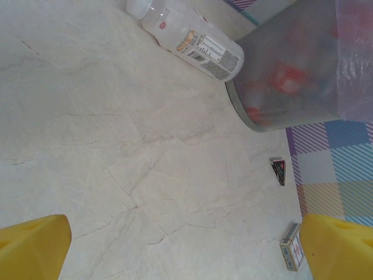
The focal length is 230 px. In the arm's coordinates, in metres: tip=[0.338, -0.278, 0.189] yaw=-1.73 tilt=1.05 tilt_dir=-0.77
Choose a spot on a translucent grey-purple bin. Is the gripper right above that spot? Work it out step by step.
Translucent grey-purple bin: pixel (303, 70)
Going straight down, the gripper lands at: (53, 225)
Error right in the picture ≈ 0.266 m
Error up in the picture ≈ 0.218 m
Picture right, in the arm's axes = (cos(yaw), sin(yaw)) = (cos(-1.73), sin(-1.73)) = (-0.159, -0.987)
Picture up, in the arm's axes = (-sin(yaw), cos(yaw)) = (0.987, -0.159)
Move = error right × picture right + error up × picture up = 0.266 × (-0.159, -0.987) + 0.218 × (0.987, -0.159) = (0.173, -0.297) m
Goal = tip + move = (0.338, -0.278) + (0.173, -0.297) = (0.511, -0.575) m
Length of the move = √(0.173² + (-0.297)²) = 0.344 m
Lined up (within 0.02 m)? 0.344 ≥ 0.02, so no
